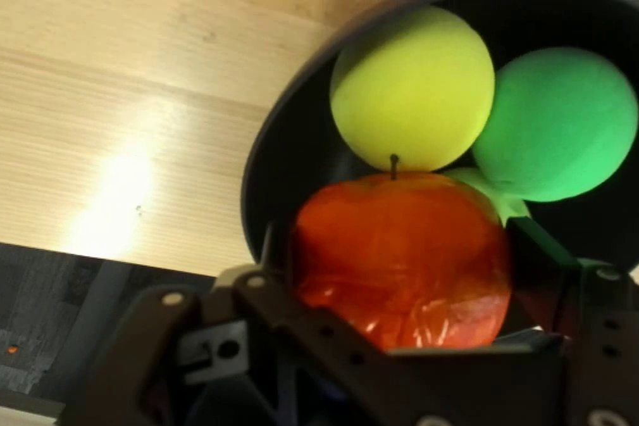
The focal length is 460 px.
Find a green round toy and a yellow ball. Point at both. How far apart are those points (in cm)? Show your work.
Green round toy: pixel (552, 146), depth ≈ 16.5 cm
Yellow ball: pixel (414, 71), depth ≈ 15.3 cm
Offset in the image plane ≈ 5.6 cm
Depth offset = 16.5 - 15.3 = 1.2 cm
Total distance = √(offset in the image plane² + depth offset²) = √(5.6² + 1.2²) = 5.7 cm
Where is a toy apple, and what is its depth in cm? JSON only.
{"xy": [400, 242], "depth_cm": 13.7}
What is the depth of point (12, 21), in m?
0.192
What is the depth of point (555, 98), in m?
0.162
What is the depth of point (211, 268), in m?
0.292
